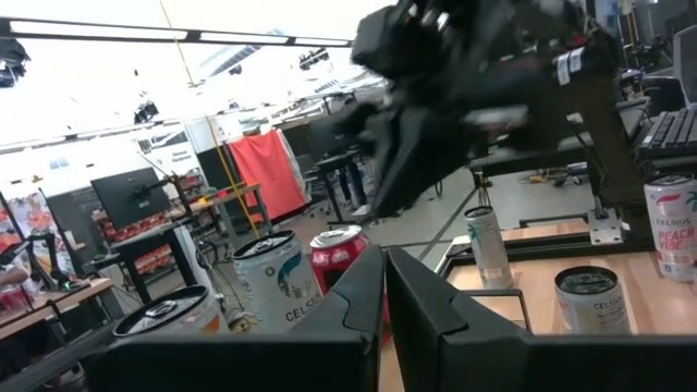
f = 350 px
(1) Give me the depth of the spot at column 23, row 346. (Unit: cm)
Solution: 212.2 centimeters
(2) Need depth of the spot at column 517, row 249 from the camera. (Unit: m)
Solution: 0.768 meters
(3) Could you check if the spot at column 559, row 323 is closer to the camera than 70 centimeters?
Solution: yes
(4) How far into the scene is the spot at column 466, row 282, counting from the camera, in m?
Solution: 0.727 meters
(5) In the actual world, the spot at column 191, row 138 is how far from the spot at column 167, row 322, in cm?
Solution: 529.2 centimeters
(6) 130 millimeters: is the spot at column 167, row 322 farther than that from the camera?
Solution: yes
